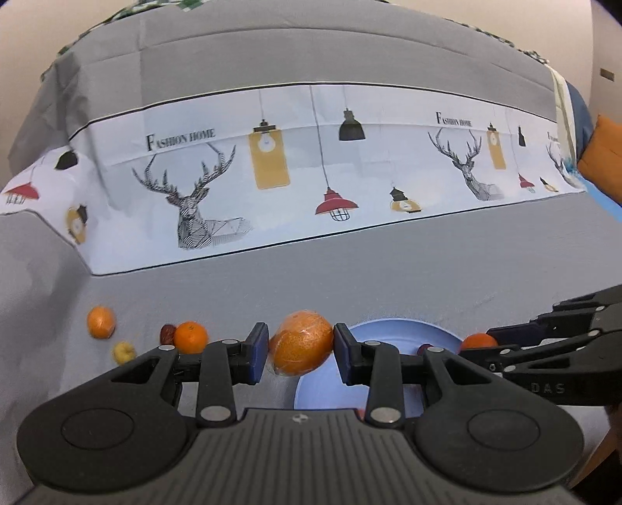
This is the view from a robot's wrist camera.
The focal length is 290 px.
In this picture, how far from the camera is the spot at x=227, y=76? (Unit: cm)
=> 43.7 centimetres, roughly.
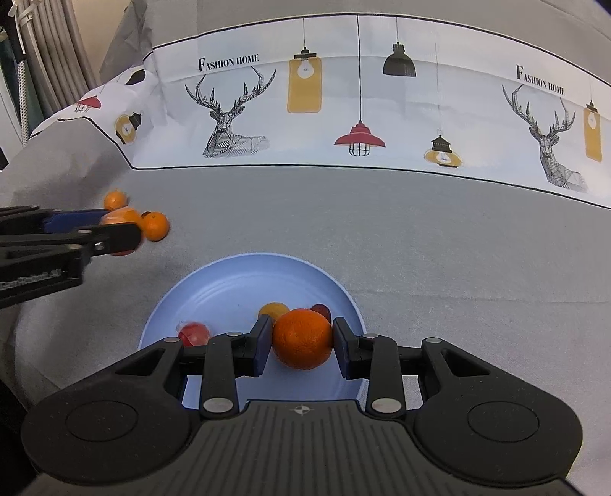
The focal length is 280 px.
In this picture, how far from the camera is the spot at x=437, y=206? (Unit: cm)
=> 33.4 centimetres, roughly.
